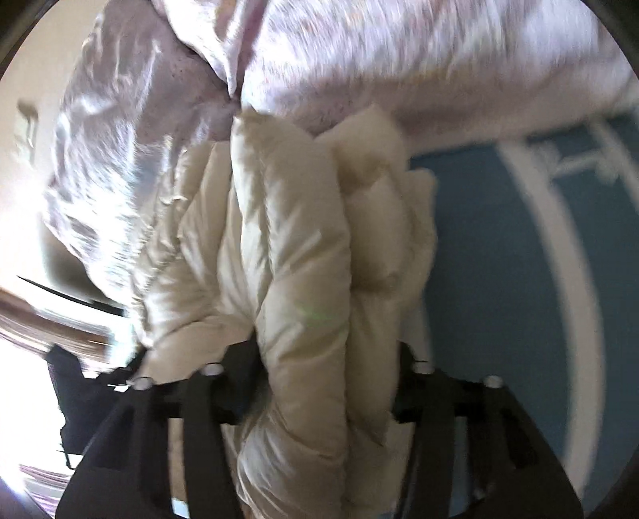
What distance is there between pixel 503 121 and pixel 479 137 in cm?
3.1

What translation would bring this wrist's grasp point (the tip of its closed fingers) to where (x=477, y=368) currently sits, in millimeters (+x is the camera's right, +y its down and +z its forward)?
(118, 45, 15)

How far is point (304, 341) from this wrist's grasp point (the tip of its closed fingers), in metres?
0.05

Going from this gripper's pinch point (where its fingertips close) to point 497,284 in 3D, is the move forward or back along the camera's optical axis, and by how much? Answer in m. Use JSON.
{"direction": "forward", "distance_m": 0.022}

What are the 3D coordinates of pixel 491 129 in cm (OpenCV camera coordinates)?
(15.6, -11.7, 15.9)

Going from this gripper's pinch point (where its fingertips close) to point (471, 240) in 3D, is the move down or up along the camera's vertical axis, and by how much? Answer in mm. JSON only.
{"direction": "up", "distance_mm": 52}

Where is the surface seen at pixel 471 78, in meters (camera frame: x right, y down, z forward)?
(0.120, -0.143, 0.126)

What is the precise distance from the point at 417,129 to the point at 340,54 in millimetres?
96

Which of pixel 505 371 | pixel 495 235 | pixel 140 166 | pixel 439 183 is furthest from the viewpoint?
pixel 140 166

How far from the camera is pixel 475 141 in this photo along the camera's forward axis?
6.86 inches

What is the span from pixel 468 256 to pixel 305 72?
0.20m

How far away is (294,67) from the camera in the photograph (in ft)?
0.50

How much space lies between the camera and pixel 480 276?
16.1 cm

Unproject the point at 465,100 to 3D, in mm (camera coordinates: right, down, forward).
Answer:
(123, -133, 146)

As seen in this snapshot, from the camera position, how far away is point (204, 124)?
9.89 inches

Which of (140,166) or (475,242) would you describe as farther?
(140,166)

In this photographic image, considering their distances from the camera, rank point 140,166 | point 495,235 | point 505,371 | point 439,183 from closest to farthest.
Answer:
1. point 505,371
2. point 495,235
3. point 439,183
4. point 140,166

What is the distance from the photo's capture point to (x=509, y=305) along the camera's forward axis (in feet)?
0.47

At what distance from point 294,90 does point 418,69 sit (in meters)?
0.10

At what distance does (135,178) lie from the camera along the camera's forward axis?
26.2 cm

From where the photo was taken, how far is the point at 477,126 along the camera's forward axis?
16.2 centimetres

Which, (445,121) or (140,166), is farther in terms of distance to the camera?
(140,166)

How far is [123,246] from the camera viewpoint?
40.7 cm

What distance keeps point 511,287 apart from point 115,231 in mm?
609

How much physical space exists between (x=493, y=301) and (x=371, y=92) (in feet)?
0.62

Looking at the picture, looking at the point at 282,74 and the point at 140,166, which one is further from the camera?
the point at 140,166

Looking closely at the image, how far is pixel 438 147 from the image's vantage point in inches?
7.05
